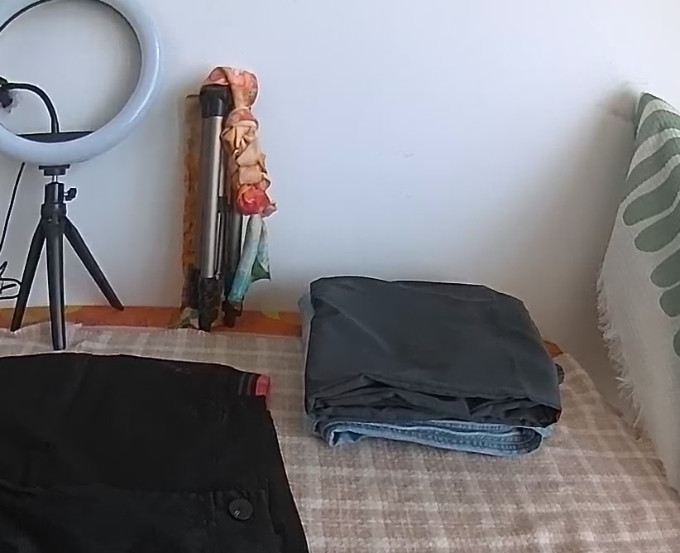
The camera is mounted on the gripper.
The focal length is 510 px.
Find the distance between the pants at 27,503 and the camera. In inches, please. Leave out the unit.
11.1
20 inches — is point 447,15 closer than that to the camera? Write 1 for yes and 0 for no.
0
How far apart are the pants at 27,503 and point 447,15 in real space, point to point? In inches, please. Leave out the unit.
27.4
